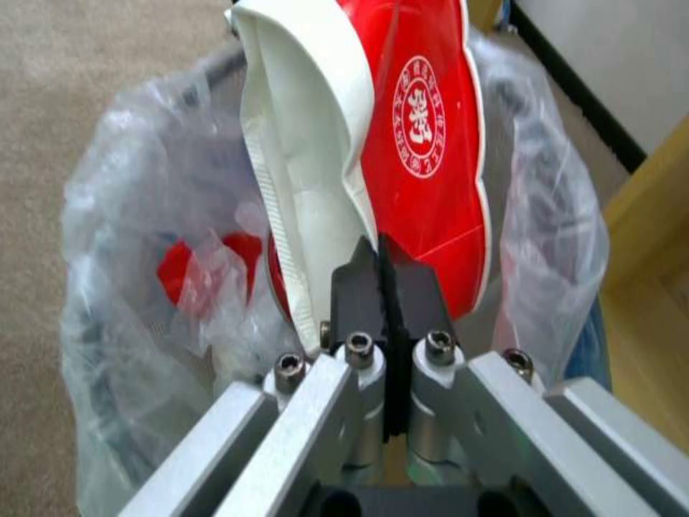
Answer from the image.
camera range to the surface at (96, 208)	16 centimetres.
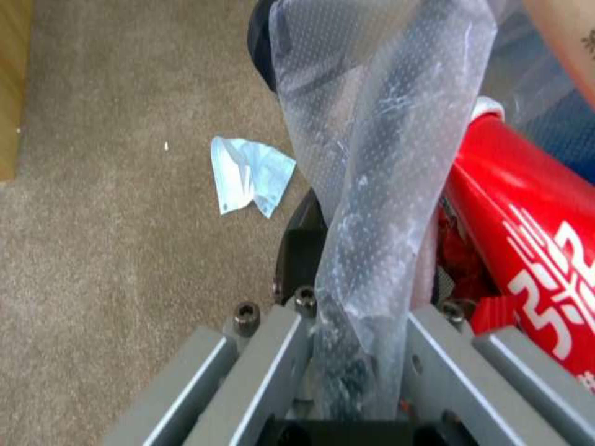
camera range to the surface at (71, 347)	38 centimetres.
